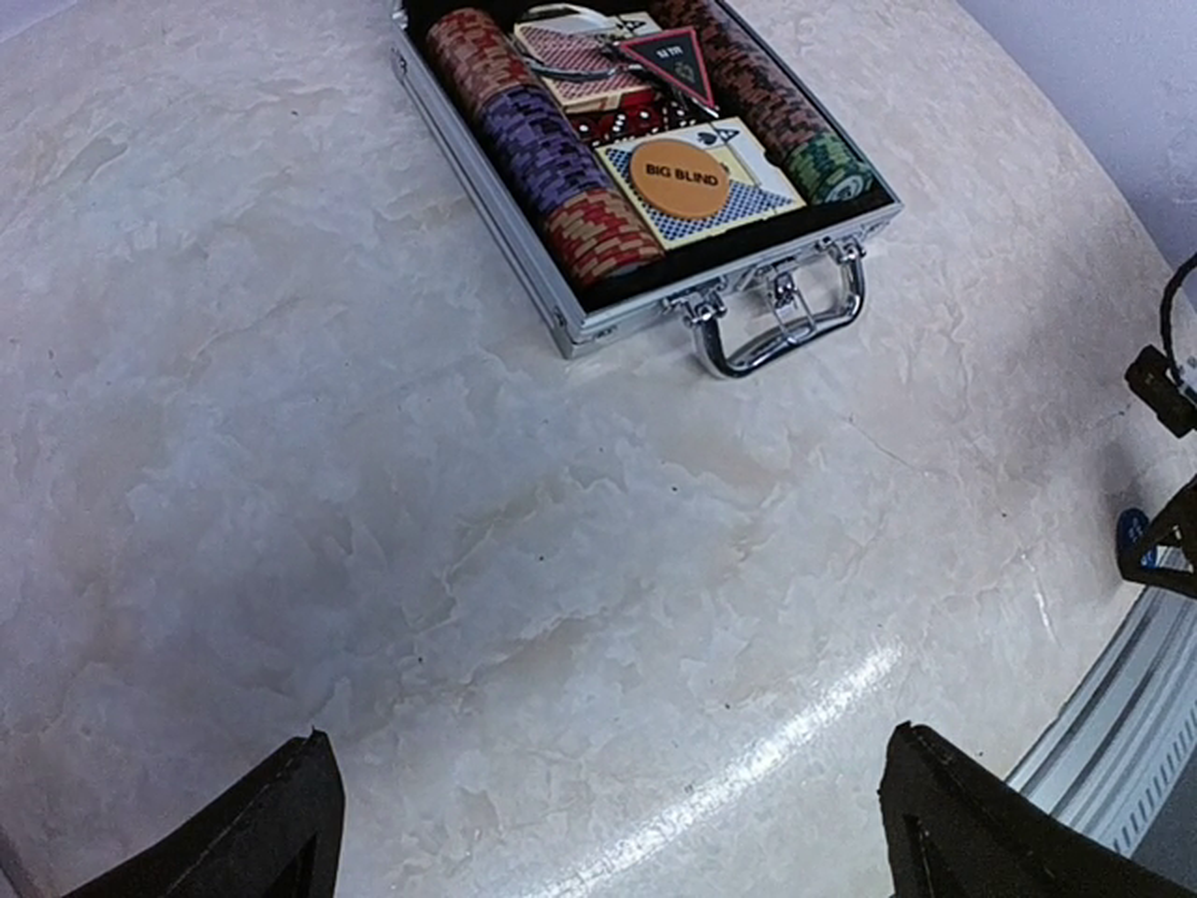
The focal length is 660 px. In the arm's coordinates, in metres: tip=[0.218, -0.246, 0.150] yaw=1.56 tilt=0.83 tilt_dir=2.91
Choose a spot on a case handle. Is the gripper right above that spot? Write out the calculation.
Case handle: pixel (704, 309)
Going straight down, the gripper lands at: (517, 722)
Offset right in the image ≈ 0.071 m
Offset up in the image ≈ 0.162 m
Image right, in the arm's axes = (cos(yaw), sin(yaw)) = (cos(1.56), sin(1.56)) = (0.011, 1.000)
Image up, in the arm's axes = (-sin(yaw), cos(yaw)) = (-1.000, 0.011)
Move = offset right × image right + offset up × image up = 0.071 × (0.011, 1.000) + 0.162 × (-1.000, 0.011) = (-0.161, 0.073) m
Goal = tip + move = (0.218, -0.246) + (-0.161, 0.073) = (0.057, -0.173) m
Distance to move = √((-0.161)² + 0.073²) = 0.177 m
Lined up (within 0.02 m)? 0.177 ≥ 0.02, so no
